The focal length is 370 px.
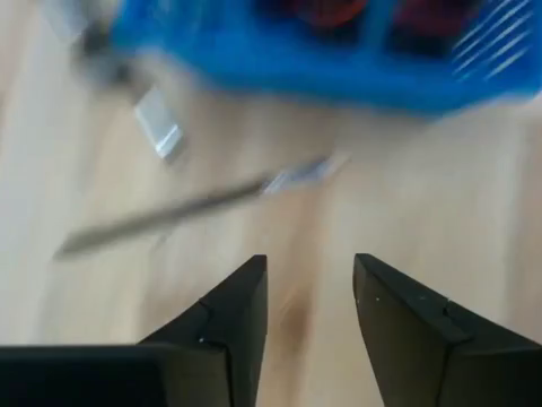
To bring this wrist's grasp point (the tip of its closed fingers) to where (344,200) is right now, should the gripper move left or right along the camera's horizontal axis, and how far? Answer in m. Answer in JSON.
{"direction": "right", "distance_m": 0.022}

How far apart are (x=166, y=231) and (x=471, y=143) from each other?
0.154 m

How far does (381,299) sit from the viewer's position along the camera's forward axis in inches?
3.26

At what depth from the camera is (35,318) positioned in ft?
0.584

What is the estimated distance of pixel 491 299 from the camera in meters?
0.164

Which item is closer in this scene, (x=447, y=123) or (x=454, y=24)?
(x=454, y=24)

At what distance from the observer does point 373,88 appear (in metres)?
0.136

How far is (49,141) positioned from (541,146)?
24.6 cm

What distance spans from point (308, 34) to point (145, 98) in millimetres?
88

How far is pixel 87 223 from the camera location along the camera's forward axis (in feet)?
0.600

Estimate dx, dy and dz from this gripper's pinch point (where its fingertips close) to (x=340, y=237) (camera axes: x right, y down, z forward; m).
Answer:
(0.020, -0.004, 0.064)

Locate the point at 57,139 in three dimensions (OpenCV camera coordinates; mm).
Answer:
(-110, -33, 190)

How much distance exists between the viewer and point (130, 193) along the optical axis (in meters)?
0.183

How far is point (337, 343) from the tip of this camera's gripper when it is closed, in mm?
74

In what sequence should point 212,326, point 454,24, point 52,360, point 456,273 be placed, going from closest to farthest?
point 52,360
point 212,326
point 454,24
point 456,273

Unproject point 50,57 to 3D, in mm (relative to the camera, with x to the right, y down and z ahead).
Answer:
(-117, -78, 197)

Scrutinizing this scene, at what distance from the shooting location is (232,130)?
184 millimetres

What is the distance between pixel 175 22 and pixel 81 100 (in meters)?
0.071

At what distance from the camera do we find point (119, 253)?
18.0 cm

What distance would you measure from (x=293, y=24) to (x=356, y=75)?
0.081 meters

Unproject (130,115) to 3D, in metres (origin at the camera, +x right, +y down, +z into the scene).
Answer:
(-0.072, -0.045, 0.189)

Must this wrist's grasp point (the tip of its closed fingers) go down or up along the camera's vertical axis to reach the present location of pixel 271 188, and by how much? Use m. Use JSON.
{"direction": "up", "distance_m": 0.027}

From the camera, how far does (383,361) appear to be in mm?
83

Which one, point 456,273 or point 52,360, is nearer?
point 52,360

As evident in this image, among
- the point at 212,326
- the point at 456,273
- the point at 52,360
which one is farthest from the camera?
the point at 456,273

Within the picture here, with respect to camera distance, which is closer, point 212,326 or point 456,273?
point 212,326

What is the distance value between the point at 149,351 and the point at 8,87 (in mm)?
219
